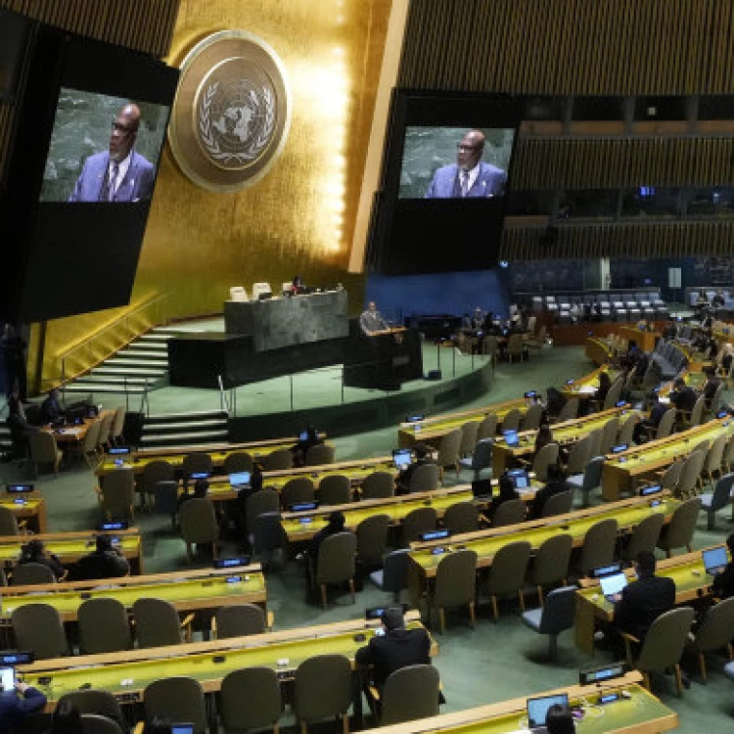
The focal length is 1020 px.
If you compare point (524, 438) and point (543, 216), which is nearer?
point (524, 438)

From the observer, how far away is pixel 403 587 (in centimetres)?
930

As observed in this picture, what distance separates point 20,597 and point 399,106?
601 inches

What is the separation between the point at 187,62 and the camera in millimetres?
19594

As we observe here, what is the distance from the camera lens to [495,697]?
25.8 ft

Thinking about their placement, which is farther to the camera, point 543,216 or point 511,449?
point 543,216

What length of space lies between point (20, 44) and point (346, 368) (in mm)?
7616

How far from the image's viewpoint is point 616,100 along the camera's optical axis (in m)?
25.9

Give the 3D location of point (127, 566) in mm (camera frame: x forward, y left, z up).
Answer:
(9078, 2137, -1779)

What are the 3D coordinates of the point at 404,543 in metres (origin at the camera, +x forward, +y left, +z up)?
(10.47, -0.39, -1.82)

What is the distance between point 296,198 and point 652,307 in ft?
38.6

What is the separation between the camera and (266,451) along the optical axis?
537 inches

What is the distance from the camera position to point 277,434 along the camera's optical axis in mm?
16438

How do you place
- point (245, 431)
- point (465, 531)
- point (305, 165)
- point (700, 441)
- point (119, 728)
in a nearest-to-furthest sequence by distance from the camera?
point (119, 728)
point (465, 531)
point (700, 441)
point (245, 431)
point (305, 165)

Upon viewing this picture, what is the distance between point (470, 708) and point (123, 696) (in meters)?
2.66

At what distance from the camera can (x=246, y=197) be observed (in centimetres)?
2191

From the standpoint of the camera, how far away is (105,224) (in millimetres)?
16047

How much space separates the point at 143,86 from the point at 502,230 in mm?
11650

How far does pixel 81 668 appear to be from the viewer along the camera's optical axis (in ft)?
22.5

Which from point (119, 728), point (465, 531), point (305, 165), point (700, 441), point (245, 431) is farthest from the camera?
point (305, 165)

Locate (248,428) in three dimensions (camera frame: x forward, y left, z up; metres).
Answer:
(16.28, 1.90, -0.98)

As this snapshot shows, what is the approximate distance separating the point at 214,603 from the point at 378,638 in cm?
190
